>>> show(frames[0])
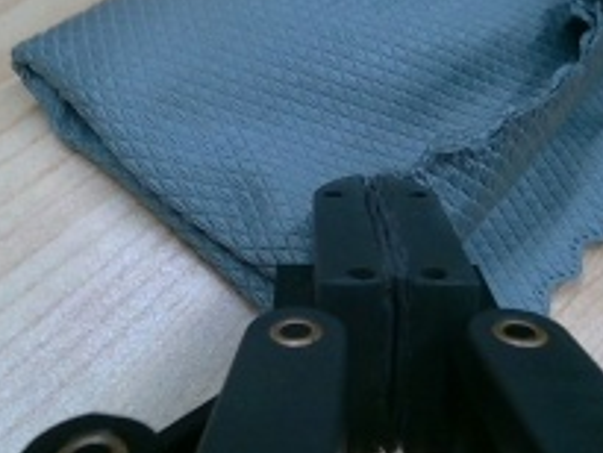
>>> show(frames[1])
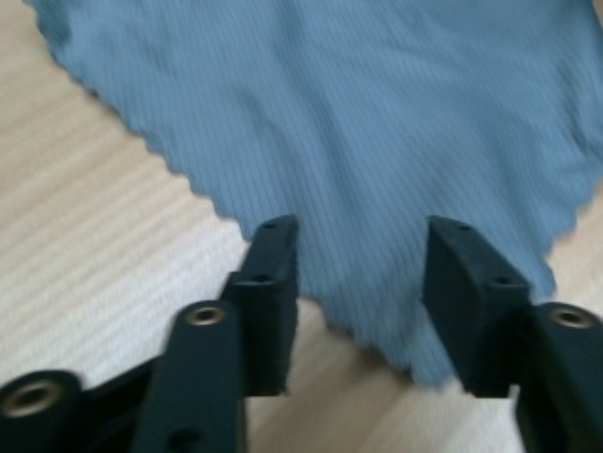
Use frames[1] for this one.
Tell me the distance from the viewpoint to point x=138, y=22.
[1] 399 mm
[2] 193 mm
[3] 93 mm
2
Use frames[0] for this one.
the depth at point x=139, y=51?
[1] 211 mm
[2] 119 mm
2
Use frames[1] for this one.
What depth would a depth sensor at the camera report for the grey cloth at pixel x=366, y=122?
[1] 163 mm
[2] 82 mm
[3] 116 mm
1
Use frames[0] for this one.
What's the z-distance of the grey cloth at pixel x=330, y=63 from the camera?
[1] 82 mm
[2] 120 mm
2
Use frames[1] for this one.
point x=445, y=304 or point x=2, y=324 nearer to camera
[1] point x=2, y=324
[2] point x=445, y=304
2
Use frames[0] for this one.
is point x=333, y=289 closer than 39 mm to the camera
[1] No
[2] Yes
1
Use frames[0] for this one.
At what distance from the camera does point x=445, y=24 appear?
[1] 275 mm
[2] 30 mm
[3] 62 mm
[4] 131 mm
4
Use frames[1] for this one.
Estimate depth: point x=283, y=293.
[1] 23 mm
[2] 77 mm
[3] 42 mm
2
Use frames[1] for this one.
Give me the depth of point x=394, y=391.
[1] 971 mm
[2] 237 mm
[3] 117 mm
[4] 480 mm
3
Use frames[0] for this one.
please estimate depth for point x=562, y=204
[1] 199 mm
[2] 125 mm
2
